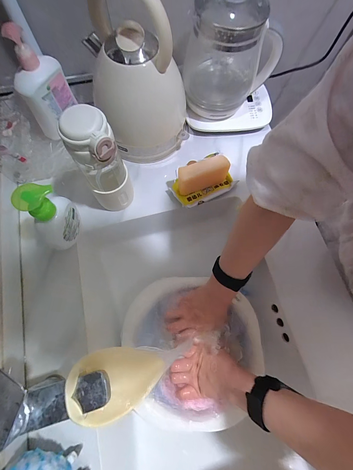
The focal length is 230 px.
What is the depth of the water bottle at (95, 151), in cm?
38.3
